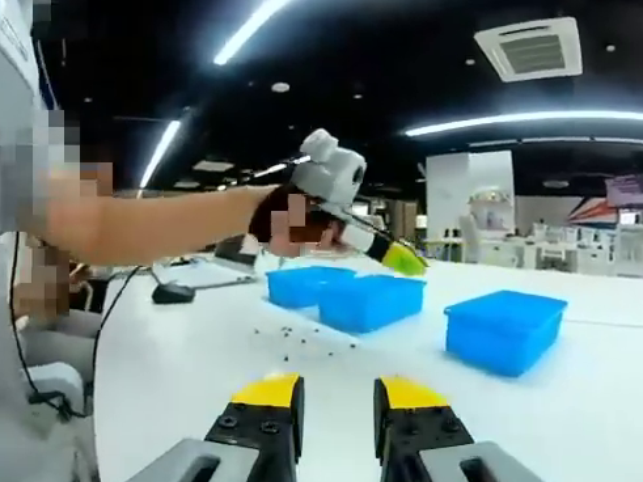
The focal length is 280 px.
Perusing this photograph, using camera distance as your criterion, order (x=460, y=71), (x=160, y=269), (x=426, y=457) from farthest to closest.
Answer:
(x=460, y=71) > (x=160, y=269) > (x=426, y=457)

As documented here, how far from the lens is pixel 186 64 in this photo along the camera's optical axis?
234.1 cm

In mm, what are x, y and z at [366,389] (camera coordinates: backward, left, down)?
(-231, -40, 140)

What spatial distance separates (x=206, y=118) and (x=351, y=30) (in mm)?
2739

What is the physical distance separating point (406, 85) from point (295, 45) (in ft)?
4.577

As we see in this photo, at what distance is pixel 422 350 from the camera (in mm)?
305

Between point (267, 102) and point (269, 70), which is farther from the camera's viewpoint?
point (267, 102)

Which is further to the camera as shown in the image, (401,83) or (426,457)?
(401,83)

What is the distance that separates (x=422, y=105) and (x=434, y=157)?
182.0cm

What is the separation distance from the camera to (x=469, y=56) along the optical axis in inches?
77.87

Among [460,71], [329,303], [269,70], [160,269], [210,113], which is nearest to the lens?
[329,303]

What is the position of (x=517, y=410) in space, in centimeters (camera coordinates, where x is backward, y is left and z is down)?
(-15.5, -16.3, 14.3)

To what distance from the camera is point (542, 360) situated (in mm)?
222

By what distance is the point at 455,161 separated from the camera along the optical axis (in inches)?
176.36

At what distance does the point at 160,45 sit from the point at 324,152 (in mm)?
2968

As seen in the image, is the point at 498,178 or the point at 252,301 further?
the point at 498,178

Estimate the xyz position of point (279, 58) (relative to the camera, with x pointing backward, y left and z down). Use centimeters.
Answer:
(-243.4, 47.2, -192.7)

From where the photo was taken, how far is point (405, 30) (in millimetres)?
1841

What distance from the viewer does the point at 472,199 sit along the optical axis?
372.0 cm

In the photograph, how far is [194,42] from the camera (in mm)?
1994

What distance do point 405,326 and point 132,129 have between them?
5.026 meters

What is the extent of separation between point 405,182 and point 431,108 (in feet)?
6.517

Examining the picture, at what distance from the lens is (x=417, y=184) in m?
5.033
